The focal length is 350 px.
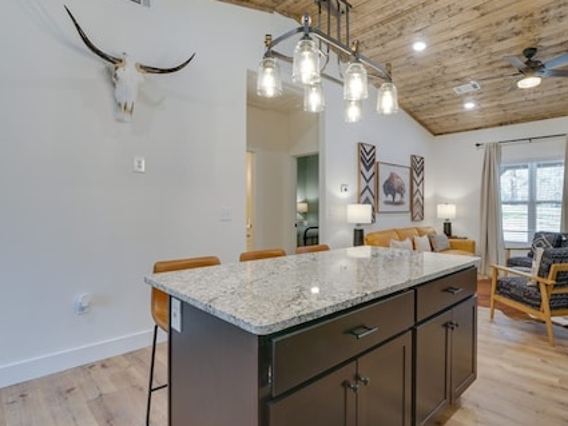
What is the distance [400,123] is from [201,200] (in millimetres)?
4144

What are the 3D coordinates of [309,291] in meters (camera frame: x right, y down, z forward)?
(0.11, 0.31, 1.35)

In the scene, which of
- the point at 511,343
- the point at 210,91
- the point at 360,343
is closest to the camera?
the point at 360,343

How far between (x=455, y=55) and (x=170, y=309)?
15.0 feet

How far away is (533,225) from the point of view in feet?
18.5

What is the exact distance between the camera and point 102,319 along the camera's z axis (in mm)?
2999

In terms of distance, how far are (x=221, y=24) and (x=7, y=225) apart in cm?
256

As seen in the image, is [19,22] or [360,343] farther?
[19,22]

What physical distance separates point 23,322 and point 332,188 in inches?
140

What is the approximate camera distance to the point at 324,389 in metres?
1.17

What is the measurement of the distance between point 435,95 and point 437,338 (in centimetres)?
472

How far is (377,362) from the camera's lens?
1.38 metres

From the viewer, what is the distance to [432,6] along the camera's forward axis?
138 inches

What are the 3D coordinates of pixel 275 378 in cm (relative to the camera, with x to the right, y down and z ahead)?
(-2, 49, 103)

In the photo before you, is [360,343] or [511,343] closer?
[360,343]

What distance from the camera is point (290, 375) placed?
107 centimetres

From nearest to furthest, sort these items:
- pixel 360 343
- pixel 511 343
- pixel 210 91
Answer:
pixel 360 343 → pixel 511 343 → pixel 210 91

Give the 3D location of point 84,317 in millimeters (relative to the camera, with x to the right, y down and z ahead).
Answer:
(-1550, 826, 2926)

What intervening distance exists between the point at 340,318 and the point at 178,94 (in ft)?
9.28

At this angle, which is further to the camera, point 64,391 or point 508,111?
point 508,111

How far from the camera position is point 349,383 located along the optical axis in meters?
1.25

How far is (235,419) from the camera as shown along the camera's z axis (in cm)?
110

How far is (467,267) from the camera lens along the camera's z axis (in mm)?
1991
